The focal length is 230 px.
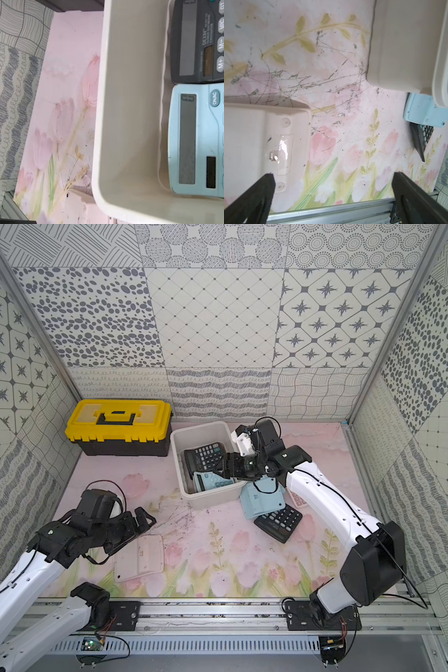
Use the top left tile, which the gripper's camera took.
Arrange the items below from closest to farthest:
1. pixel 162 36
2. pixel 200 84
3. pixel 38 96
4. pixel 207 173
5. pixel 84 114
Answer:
pixel 207 173, pixel 200 84, pixel 162 36, pixel 84 114, pixel 38 96

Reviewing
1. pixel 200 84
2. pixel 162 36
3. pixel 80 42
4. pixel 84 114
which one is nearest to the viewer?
pixel 200 84

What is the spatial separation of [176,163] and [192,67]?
11.4 centimetres

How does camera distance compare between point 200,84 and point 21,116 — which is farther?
point 21,116

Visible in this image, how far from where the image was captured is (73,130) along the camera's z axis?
52.7cm

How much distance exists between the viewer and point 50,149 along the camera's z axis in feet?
1.91

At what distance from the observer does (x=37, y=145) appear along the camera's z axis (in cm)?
63.1

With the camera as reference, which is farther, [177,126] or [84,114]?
[84,114]

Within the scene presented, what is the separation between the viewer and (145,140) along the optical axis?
0.29 m

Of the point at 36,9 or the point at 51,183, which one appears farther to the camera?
the point at 36,9

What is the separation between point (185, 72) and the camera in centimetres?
28.8

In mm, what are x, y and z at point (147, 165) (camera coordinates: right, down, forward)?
(47, 65, 286)

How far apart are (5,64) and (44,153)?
24.7 cm

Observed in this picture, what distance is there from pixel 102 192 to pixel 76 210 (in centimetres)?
23.1

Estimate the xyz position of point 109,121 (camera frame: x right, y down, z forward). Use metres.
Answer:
(-0.001, 0.011, 0.250)

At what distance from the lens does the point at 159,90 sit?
0.32 metres

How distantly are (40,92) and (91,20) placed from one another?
0.779 feet

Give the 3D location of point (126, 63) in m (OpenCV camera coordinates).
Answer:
(0.018, -0.051, 0.276)

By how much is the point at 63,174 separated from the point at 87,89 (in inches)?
7.54

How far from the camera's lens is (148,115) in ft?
0.98

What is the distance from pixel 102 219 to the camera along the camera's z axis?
39.2 cm

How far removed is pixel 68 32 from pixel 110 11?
0.36m

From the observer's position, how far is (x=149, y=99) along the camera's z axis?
30.4 centimetres
